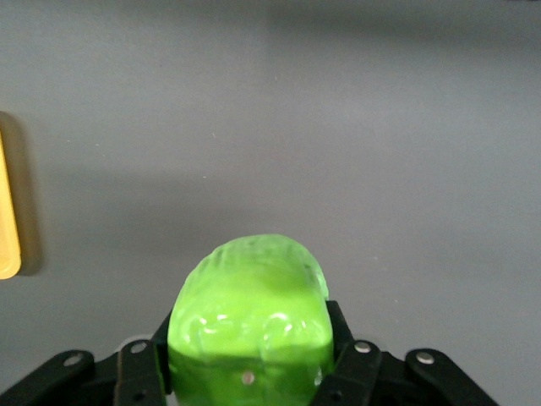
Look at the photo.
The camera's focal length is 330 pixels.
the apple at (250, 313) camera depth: 4 in
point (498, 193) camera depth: 19 in
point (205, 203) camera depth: 20 in
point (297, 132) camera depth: 18 in
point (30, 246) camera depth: 21 in
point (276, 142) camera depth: 19 in
